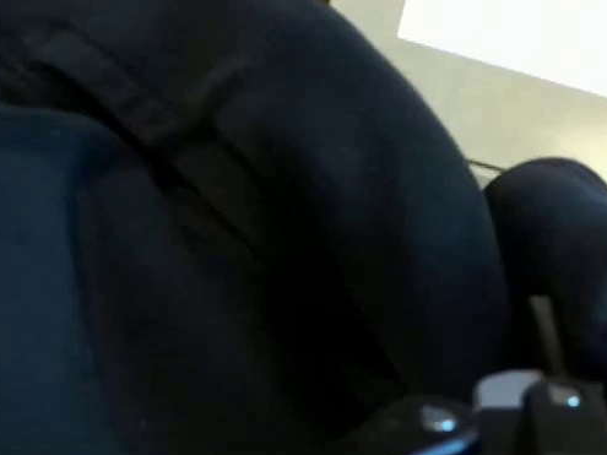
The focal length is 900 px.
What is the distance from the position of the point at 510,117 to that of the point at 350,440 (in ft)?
1.119

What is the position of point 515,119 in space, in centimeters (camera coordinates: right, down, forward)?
(10.4, -5.3, 43.4)

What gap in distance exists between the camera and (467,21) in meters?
0.433

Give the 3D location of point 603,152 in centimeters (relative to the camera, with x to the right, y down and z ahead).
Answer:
(15.0, -3.8, 43.6)

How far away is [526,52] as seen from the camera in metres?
0.433

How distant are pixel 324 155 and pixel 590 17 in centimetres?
30.9

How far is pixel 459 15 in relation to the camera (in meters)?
0.433

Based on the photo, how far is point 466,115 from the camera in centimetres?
43.3

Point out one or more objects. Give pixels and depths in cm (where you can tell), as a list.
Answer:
- tan carton [547,17]: 43.2 cm
- dark blue cloth [166,238]

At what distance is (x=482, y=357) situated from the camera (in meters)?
0.162

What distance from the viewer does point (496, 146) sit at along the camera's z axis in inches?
17.07

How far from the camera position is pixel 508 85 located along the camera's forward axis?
0.433 m

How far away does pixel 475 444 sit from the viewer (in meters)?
0.119

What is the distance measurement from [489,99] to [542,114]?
2.7 cm
